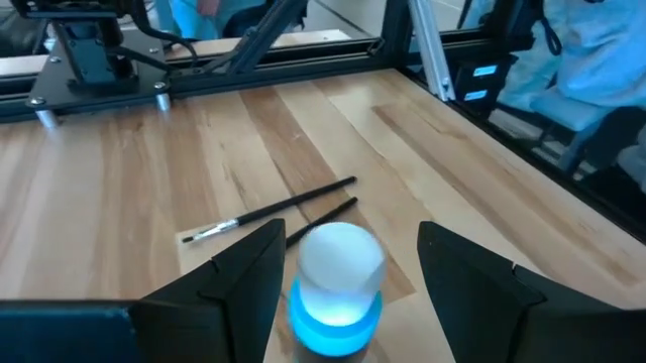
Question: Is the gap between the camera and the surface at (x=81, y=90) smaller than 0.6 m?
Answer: Yes

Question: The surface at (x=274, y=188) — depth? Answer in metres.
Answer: 0.268

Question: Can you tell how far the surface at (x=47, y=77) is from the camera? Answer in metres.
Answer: 0.339

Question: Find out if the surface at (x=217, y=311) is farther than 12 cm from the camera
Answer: No

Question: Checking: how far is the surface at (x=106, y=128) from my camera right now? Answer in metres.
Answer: 0.320

